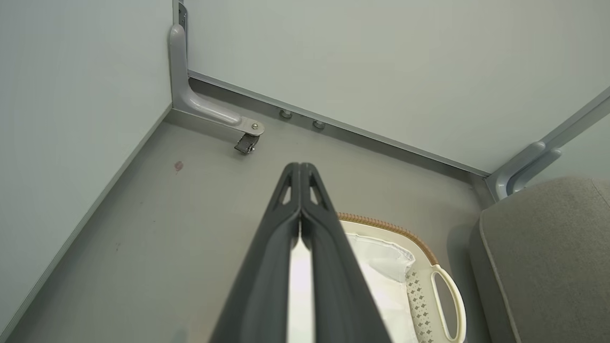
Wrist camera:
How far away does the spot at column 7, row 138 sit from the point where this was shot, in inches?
approximately 8 in
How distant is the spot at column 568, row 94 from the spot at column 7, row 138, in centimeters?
approximately 97 cm
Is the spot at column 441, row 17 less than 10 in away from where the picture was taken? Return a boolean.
false
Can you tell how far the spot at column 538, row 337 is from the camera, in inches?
approximately 17 in
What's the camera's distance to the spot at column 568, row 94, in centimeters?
approximately 59 cm
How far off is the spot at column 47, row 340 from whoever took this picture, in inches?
approximately 13 in
